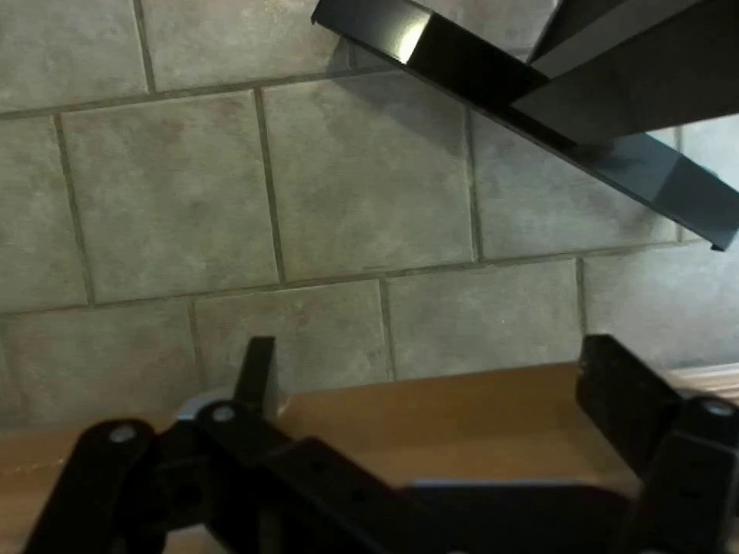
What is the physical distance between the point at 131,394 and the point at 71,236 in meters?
0.26

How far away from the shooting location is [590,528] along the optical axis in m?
0.09

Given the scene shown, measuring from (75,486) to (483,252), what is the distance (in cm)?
78.8

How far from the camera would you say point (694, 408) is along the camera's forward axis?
0.12 m

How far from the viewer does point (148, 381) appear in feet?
2.80

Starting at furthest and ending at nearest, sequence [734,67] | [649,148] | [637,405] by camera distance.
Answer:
[649,148]
[734,67]
[637,405]

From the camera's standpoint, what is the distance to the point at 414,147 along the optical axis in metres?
0.82

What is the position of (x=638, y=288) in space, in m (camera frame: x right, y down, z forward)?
(0.391, 0.018, 0.861)

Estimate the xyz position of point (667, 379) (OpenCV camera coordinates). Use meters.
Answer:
(0.416, 0.145, 0.831)

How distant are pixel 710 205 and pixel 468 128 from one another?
12.38 inches

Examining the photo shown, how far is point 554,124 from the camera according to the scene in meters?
0.69

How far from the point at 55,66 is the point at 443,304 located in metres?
0.66

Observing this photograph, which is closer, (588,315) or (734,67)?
(734,67)

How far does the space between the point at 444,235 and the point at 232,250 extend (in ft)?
1.03

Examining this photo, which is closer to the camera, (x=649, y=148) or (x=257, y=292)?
(x=649, y=148)

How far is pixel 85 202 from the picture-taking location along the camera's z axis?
81.3 cm

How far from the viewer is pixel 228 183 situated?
0.81 m

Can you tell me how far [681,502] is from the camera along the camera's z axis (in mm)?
86

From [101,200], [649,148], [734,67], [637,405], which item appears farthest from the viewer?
[101,200]

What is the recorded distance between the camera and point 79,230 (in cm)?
81.8

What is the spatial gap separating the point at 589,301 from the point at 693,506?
0.82 metres

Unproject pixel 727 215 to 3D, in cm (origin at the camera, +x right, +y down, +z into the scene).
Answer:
(43.2, -7.4, 72.5)

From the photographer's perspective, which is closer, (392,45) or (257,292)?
(392,45)
